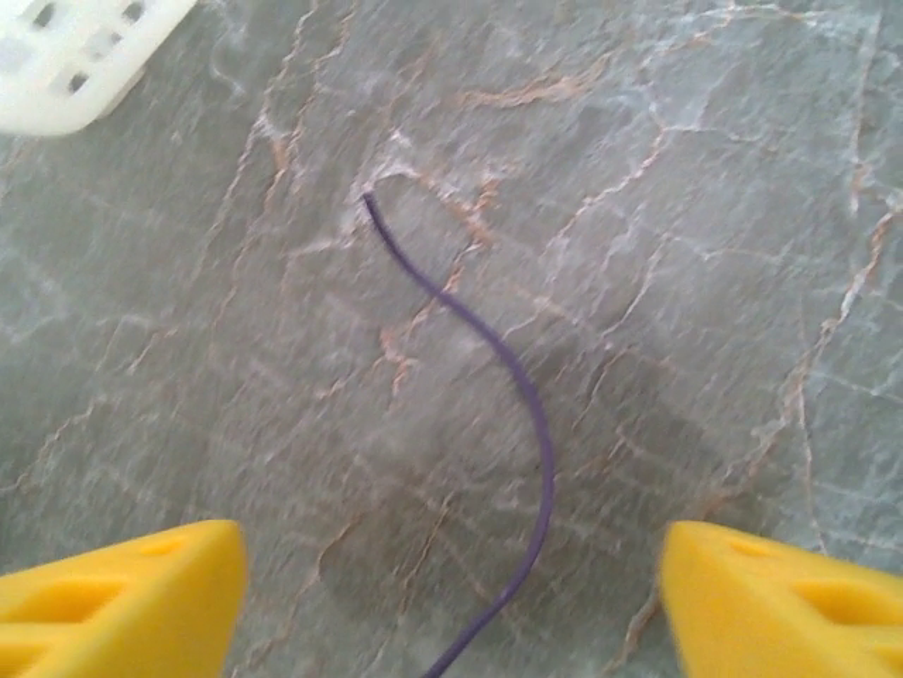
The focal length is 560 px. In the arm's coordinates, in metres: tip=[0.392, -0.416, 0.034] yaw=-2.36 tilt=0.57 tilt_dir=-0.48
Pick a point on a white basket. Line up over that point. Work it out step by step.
White basket: at (74, 55)
Going straight down, the gripper lands at: (468, 523)
Gap right in the image ~ -0.072 m
Gap up in the image ~ 0.093 m
Image right, in the arm's axes = (cos(yaw), sin(yaw)) = (cos(-2.36), sin(-2.36)) = (-0.710, -0.704)
Image up, in the arm's axes = (-sin(yaw), cos(yaw)) = (0.704, -0.710)
Move = gap right * image right + gap up * image up = -0.072 * (-0.710, -0.704) + 0.093 * (0.704, -0.710) = (0.117, -0.015) m
Goal = tip + move = (0.392, -0.416) + (0.117, -0.015) = (0.509, -0.431) m
Length of the move = sqrt(0.117**2 + (-0.015)**2) = 0.118 m
Lined up before the move (within 0.02 m)? 0.118 >= 0.02, so no
